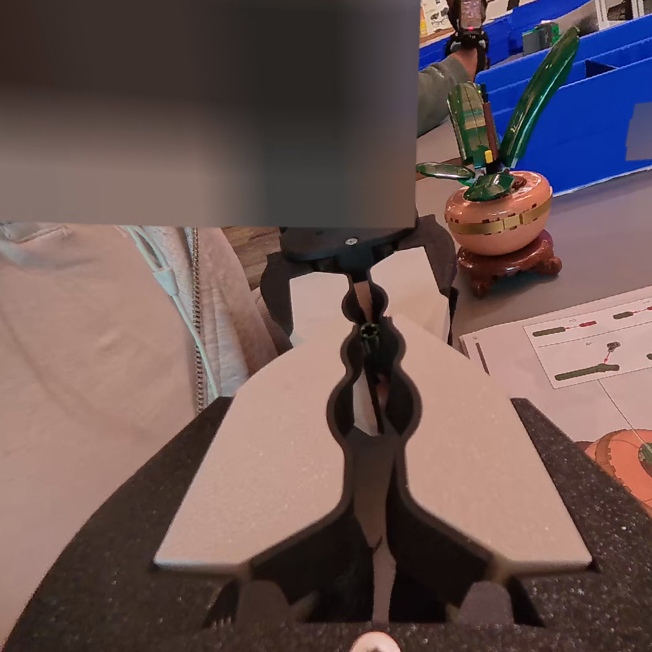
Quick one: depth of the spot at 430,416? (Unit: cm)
around 8.5 cm
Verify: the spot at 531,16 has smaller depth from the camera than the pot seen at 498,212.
no
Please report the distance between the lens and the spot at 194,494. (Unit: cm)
around 7.4 cm
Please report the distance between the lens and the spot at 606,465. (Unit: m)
around 0.187 m
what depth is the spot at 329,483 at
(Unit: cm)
around 7.3 cm
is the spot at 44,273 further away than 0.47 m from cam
no
